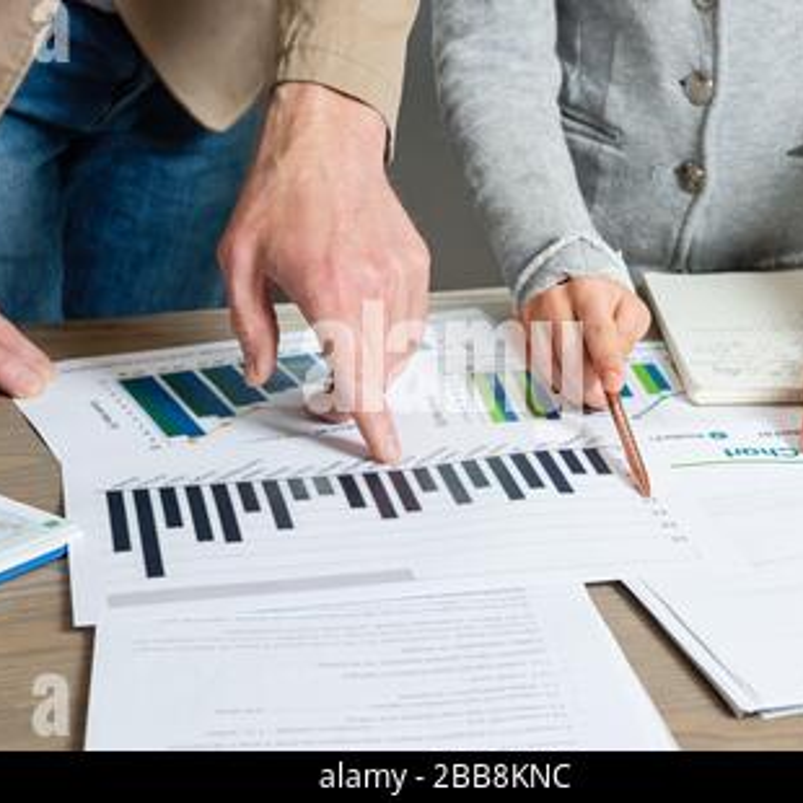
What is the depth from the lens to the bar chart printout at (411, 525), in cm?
66.7
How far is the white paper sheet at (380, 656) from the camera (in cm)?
54.5
